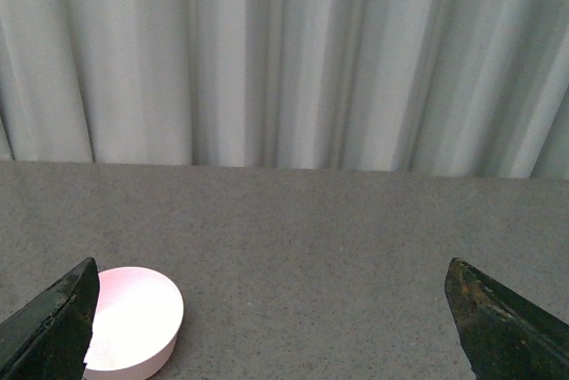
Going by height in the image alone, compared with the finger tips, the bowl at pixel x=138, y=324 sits lower.
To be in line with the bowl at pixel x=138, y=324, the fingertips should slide 10.4 cm left.
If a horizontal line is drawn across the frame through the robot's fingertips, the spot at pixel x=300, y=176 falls above it.
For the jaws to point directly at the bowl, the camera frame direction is down.
